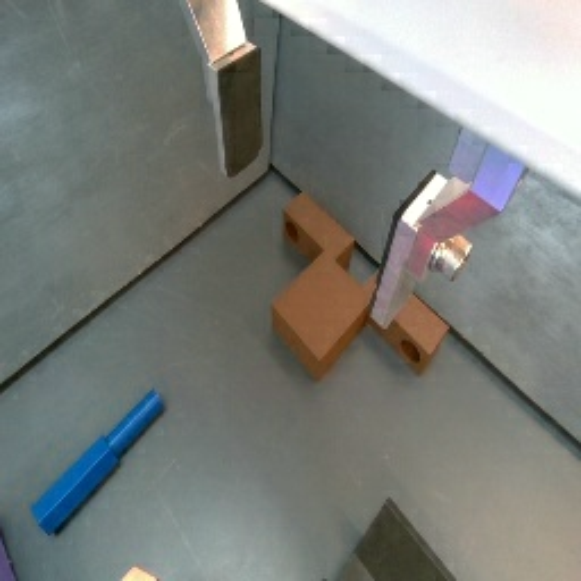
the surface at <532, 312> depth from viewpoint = 30.2 centimeters
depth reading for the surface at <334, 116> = 39.8 centimeters
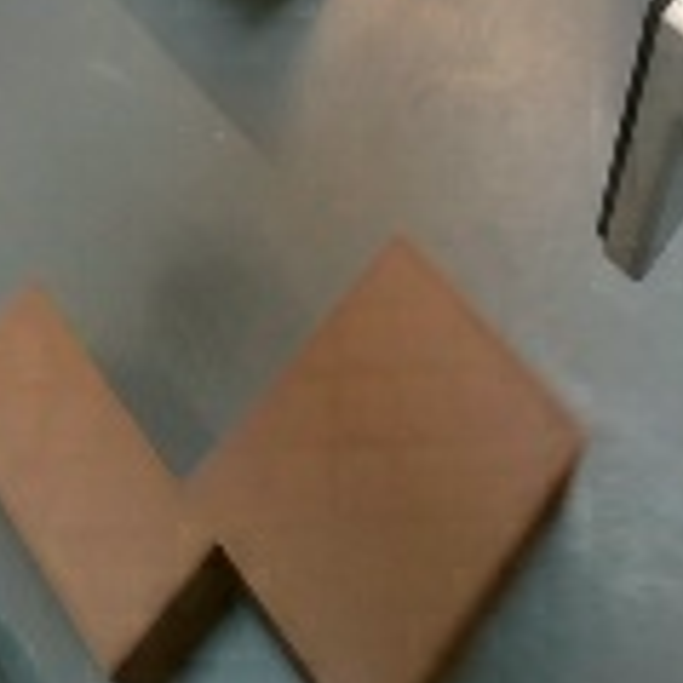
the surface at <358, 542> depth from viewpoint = 19.9 centimeters
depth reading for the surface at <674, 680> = 21.2 centimeters
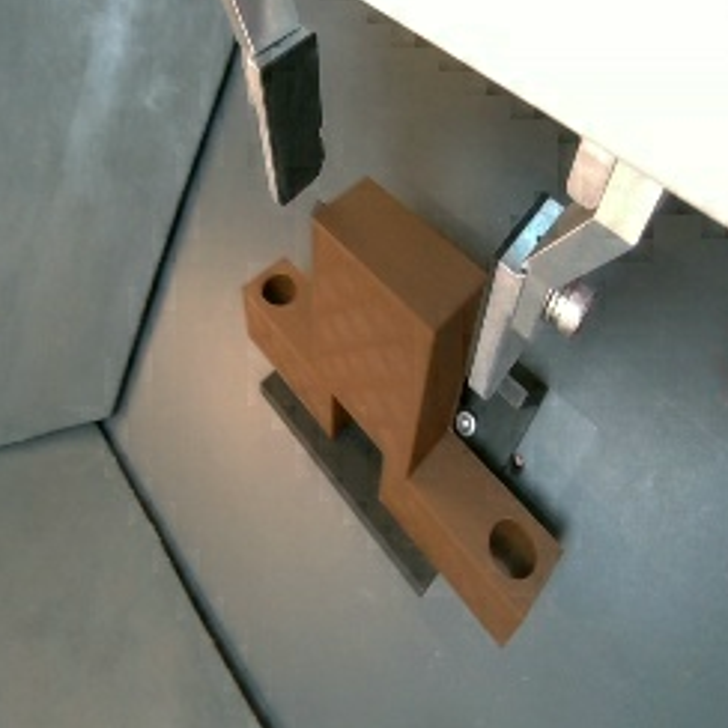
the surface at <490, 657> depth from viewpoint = 23.1 centimeters
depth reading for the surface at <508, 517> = 19.4 centimeters
